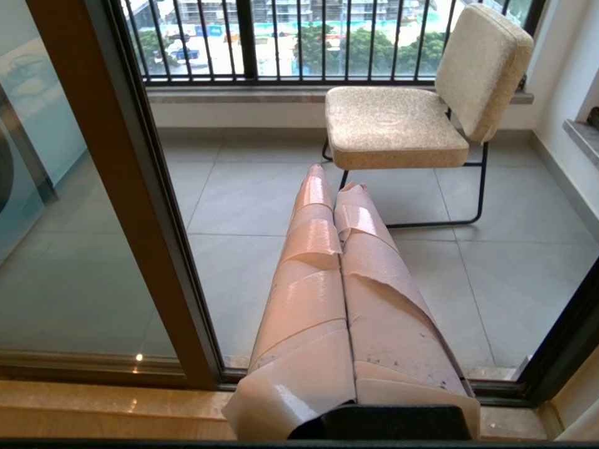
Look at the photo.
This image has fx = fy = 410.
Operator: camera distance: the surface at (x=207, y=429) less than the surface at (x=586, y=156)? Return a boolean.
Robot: True
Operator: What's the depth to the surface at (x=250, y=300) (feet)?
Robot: Roughly 5 ft
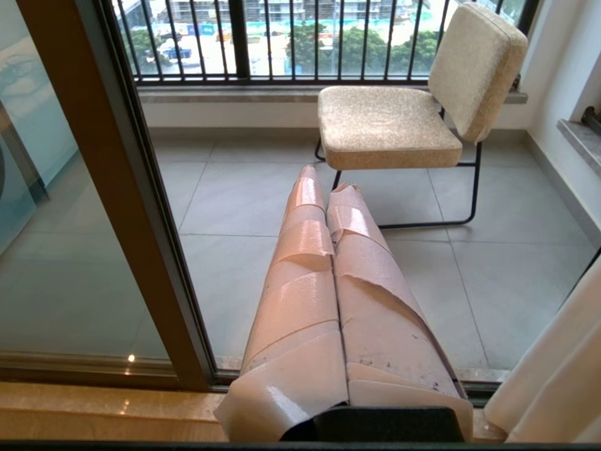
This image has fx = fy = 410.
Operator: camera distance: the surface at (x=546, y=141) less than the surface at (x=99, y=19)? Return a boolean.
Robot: False
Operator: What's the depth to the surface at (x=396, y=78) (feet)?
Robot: Roughly 7 ft
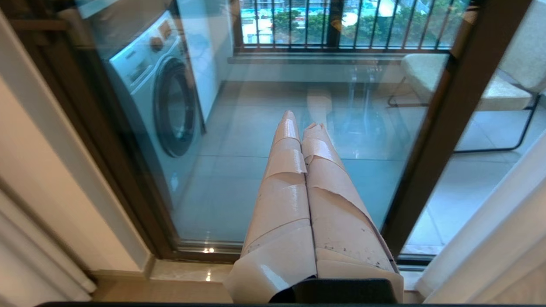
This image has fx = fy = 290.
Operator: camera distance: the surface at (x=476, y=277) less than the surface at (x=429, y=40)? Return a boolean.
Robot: False
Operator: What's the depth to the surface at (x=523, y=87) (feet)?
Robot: Roughly 5 ft
